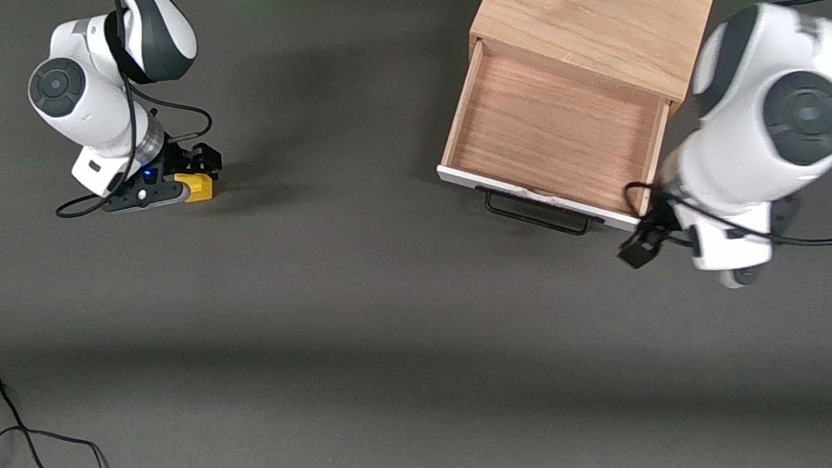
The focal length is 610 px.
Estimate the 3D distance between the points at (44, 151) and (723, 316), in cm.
124.8
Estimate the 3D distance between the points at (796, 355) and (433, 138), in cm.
69.1
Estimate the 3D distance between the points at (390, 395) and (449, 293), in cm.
18.8
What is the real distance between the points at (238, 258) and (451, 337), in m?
0.394
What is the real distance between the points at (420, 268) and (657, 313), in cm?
39.7
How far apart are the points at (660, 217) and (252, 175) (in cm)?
74.1
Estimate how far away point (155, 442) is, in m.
0.963
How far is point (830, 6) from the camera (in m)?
1.184
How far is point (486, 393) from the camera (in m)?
0.969
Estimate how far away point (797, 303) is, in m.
0.994
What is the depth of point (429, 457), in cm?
94.1
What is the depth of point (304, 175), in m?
1.110
